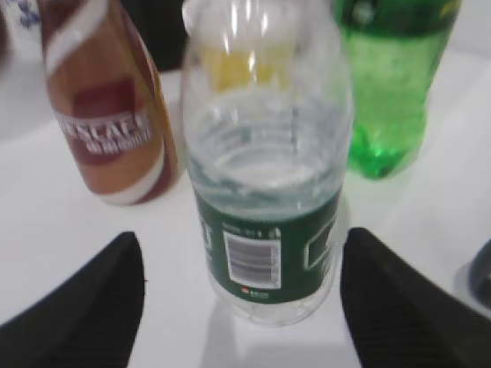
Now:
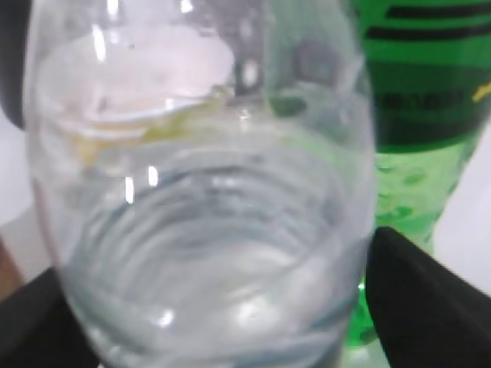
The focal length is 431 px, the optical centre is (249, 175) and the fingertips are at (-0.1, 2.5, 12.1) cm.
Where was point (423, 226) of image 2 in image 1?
[418, 94]
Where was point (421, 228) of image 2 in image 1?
[417, 96]
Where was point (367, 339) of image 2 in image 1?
[383, 174]
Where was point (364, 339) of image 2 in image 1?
[382, 173]
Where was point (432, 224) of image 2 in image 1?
[424, 92]
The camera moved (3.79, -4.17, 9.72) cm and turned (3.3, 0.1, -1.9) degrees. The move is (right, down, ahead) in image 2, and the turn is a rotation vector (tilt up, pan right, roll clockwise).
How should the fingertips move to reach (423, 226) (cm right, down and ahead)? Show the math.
Match in image 1: (418, 94)
Lens distortion: small
Corrected for the turn = (418, 94) rotated by (-3.3, -0.1, 1.9) degrees = (418, 125)
Shift in y = 125 - 226 = -101 px
Pixels from centre = 125 - 175 = -50 px
Depth = (focal length * move down - pixels from centre * move ahead) / shift = (431 * (-4.17) - (-50) * 9.72) / (-101) = (-1797.27 - (-486)) / (-101) = -1311.27 / (-101) = 13.0 cm
Right of the camera = (x - centre x) * depth / focal length = (423 - 249) * 13.0 / 431 = 5.2 cm
Down from the camera = (y - centre y) * depth / focal length = (226 - 175) * 13.0 / 431 = 1.5 cm
From the fingertips = (right, down, depth) - fingertips = (5.2, 1.5, 13.0) - (-0.1, 2.5, 12.1) = (5.3, -1.0, 0.9) cm
Is that point where the fingertips would close? no
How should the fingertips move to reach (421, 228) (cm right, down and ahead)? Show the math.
Match in image 1: (417, 96)
Lens distortion: small
Corrected for the turn = (417, 96) rotated by (-3.3, -0.1, 1.9) degrees = (417, 127)
Shift in y = 127 - 228 = -101 px
Pixels from centre = 127 - 175 = -48 px
Depth = (focal length * move down - pixels from centre * move ahead) / shift = (431 * (-4.17) - (-48) * 9.72) / (-101) = (-1797.27 - (-466.56)) / (-101) = -1330.71 / (-101) = 13.2 cm
Right of the camera = (x - centre x) * depth / focal length = (421 - 249) * 13.2 / 431 = 5.3 cm
Down from the camera = (y - centre y) * depth / focal length = (228 - 175) * 13.2 / 431 = 1.6 cm
From the fingertips = (right, down, depth) - fingertips = (5.3, 1.6, 13.2) - (-0.1, 2.5, 12.1) = (5.4, -0.9, 1.1) cm
Is that point where the fingertips would close? no
